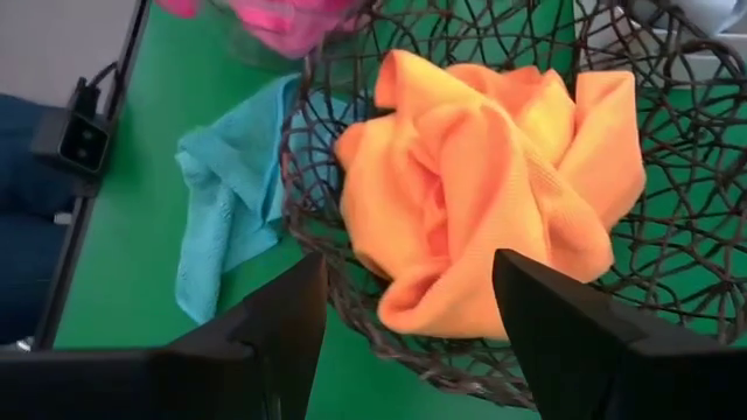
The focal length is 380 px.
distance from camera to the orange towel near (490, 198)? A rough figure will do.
8 inches

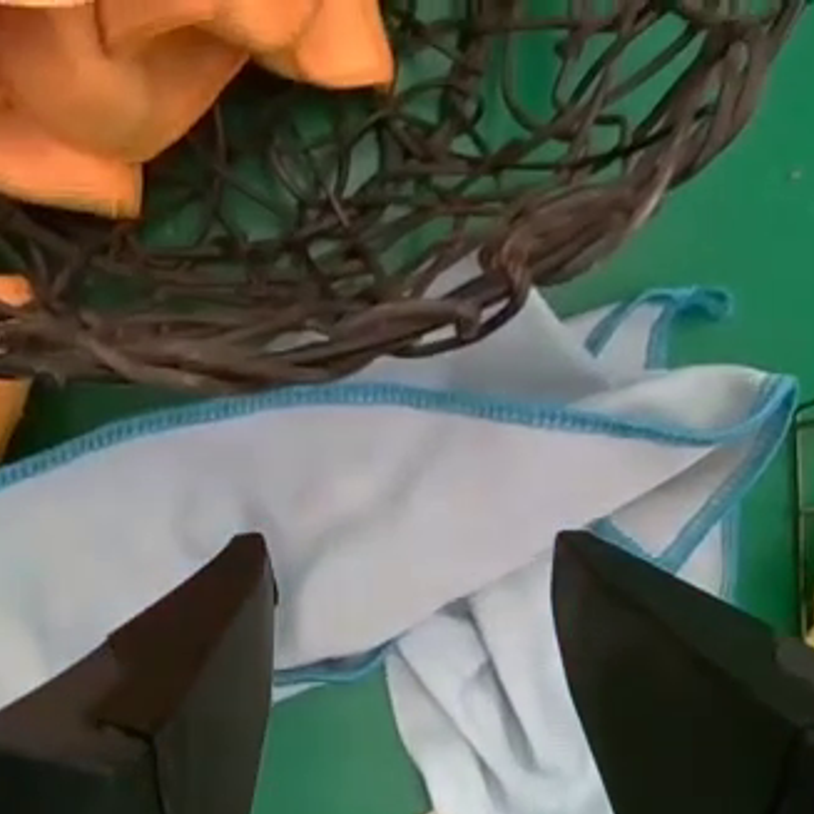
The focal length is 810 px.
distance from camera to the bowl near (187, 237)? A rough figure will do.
10 inches

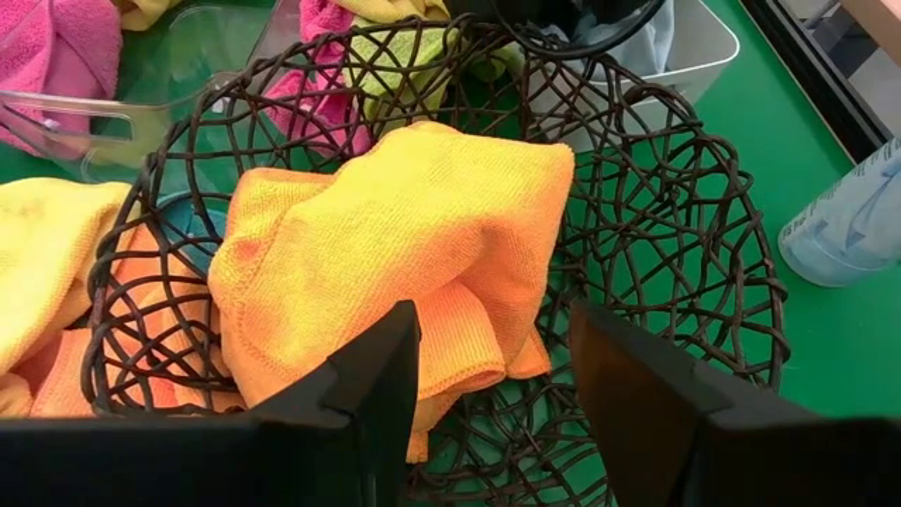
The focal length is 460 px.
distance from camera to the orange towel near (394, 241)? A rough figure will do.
7 inches

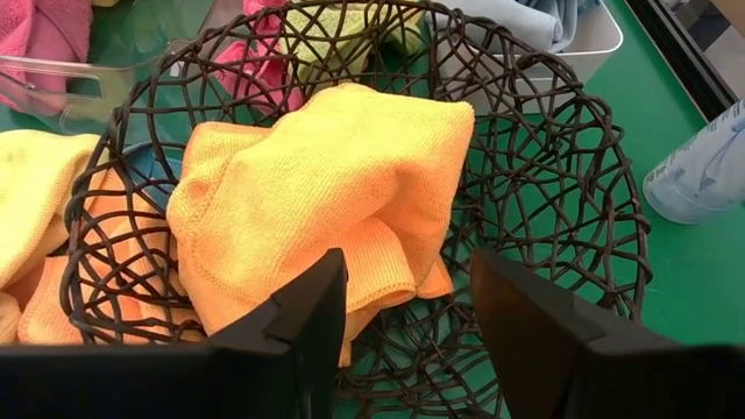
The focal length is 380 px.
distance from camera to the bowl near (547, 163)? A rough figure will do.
11 inches

